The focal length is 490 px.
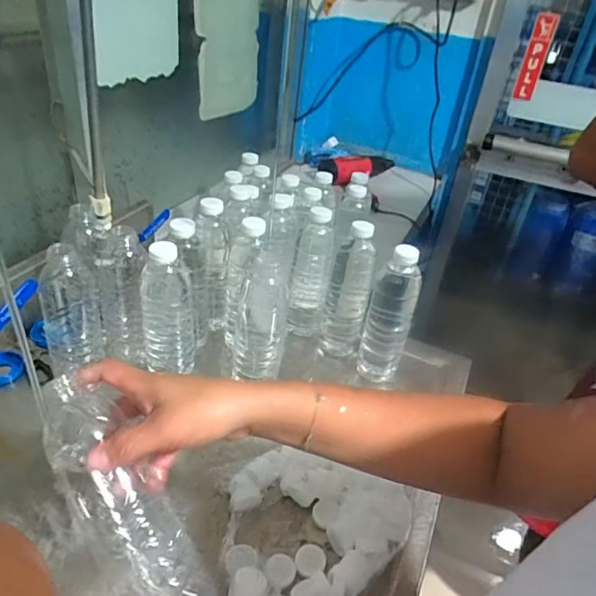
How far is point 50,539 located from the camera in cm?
47.5

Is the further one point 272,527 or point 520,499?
point 272,527

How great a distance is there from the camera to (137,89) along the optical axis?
0.830m

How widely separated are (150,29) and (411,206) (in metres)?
0.864

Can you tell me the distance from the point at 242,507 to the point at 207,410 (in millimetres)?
228

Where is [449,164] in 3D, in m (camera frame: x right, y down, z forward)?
(0.430, -0.379, 1.382)

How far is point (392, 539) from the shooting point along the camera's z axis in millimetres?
497

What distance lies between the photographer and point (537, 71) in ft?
4.158

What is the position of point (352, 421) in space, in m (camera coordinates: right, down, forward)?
(0.042, 0.096, 0.380)

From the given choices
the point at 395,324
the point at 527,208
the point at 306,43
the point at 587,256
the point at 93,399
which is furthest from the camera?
the point at 587,256

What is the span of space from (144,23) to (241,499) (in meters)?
0.732

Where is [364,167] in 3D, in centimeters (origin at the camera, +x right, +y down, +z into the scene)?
(18.6, -36.6, 136.4)

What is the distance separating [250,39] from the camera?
104.5 cm

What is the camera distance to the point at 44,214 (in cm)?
77.7

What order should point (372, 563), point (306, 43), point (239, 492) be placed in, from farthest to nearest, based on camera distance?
1. point (306, 43)
2. point (239, 492)
3. point (372, 563)

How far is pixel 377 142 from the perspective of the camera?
1512 millimetres

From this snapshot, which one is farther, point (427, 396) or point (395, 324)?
point (395, 324)

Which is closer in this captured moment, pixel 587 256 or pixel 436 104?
pixel 436 104

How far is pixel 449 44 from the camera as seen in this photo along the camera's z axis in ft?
4.493

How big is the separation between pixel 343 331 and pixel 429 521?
11.55 inches

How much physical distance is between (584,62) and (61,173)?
1913 millimetres

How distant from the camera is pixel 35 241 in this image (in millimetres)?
771

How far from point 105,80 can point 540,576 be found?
81.3 cm
